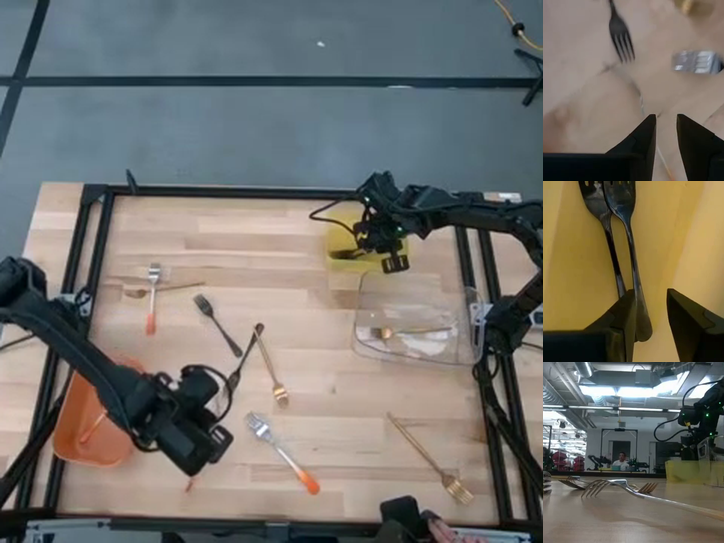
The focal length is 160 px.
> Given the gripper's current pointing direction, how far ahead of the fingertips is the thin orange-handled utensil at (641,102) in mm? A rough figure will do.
The remaining forward travel before the fingers are even with the thin orange-handled utensil at (641,102) is 100 millimetres.
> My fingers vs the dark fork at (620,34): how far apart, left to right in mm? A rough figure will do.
Lining my fingers up with the dark fork at (620,34) takes a sideways move of 49 millimetres left.
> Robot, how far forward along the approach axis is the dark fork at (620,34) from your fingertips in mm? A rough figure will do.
In the gripper's forward direction, the gap from the tips to the dark fork at (620,34) measures 121 millimetres.
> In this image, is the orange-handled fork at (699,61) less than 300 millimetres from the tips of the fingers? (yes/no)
yes
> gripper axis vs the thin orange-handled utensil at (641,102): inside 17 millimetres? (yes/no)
no
